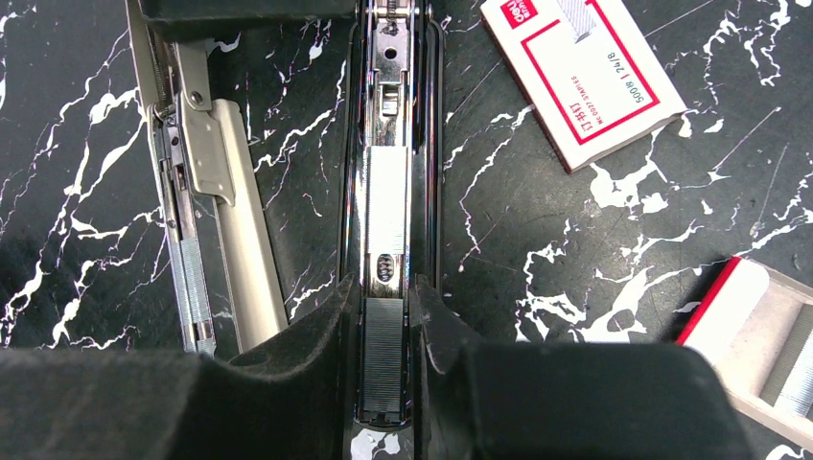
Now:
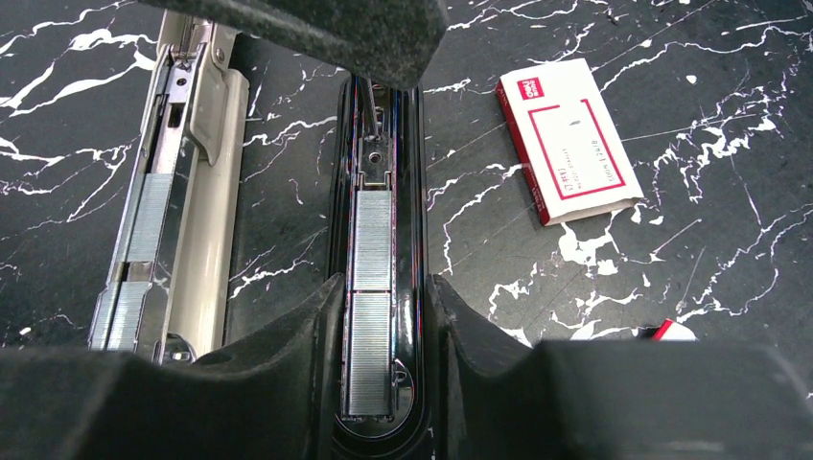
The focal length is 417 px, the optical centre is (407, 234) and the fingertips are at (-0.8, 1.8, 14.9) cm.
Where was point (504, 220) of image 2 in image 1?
[524, 178]
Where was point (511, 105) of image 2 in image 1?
[499, 40]
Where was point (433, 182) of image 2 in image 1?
[438, 156]
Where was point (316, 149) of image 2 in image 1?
[317, 155]
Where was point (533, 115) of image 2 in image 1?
[528, 45]
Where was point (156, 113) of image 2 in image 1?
[167, 179]
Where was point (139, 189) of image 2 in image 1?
[180, 256]
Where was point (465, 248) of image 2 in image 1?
[488, 221]
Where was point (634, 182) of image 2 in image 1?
[671, 94]
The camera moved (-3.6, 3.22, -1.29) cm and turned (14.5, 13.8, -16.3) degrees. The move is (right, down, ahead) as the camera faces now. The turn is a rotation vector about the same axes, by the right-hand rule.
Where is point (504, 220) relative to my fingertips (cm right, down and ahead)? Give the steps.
In image 1: (524, 178)
Lens distortion: small
Corrected for the turn = (524, 178) rotated by (-14.5, -13.8, 16.3) degrees = (418, 303)
Shift in x = 418 - 504 = -86 px
Pixels from centre = 418 - 407 = 11 px
Depth = (focal length * move right - pixels from centre * move ahead) / shift = (417 * (-3.6) - 11 * (-1.29)) / (-86) = (-1501.2 - (-14.19)) / (-86) = -1487.01 / (-86) = 17.3 cm
Right of the camera = (x - centre x) * depth / focal length = (504 - 407) * 17.3 / 417 = 4.0 cm
Down from the camera = (y - centre y) * depth / focal length = (220 - 234) * 17.3 / 417 = -0.6 cm
Offset = (right, down, depth) - fingertips = (4.0, -0.6, 17.3) - (-0.8, 1.8, 14.9) = (4.8, -2.4, 2.4) cm
Between the fingers? no
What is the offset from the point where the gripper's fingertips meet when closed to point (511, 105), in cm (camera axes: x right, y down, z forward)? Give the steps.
In image 1: (499, 40)
Lens distortion: small
Corrected for the turn = (499, 40) rotated by (-14.5, -13.8, 16.3) degrees = (426, 176)
Shift in x = 426 - 511 = -85 px
Pixels from centre = 426 - 407 = 19 px
Depth = (focal length * move right - pixels from centre * move ahead) / shift = (417 * (-3.6) - 19 * (-1.29)) / (-85) = (-1501.2 - (-24.51)) / (-85) = -1476.69 / (-85) = 17.4 cm
Right of the camera = (x - centre x) * depth / focal length = (511 - 407) * 17.4 / 417 = 4.3 cm
Down from the camera = (y - centre y) * depth / focal length = (105 - 234) * 17.4 / 417 = -5.4 cm
Offset = (right, down, depth) - fingertips = (4.3, -5.4, 17.4) - (-0.8, 1.8, 14.9) = (5.1, -7.2, 2.5) cm
Between the fingers? no
